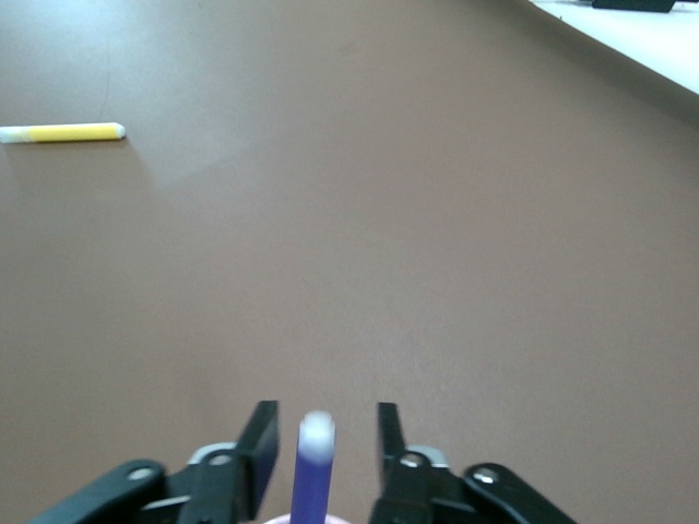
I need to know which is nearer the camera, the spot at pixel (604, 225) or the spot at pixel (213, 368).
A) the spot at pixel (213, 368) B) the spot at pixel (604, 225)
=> A) the spot at pixel (213, 368)
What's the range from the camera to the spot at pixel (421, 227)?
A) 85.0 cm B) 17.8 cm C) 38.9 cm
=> C) 38.9 cm
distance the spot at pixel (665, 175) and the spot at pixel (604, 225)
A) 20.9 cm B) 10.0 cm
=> B) 10.0 cm
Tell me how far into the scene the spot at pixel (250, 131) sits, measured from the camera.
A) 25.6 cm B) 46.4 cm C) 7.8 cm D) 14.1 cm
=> B) 46.4 cm
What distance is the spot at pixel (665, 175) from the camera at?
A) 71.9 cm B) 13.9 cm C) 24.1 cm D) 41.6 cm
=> D) 41.6 cm
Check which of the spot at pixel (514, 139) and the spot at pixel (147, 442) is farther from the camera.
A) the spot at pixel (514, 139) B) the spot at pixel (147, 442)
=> A) the spot at pixel (514, 139)
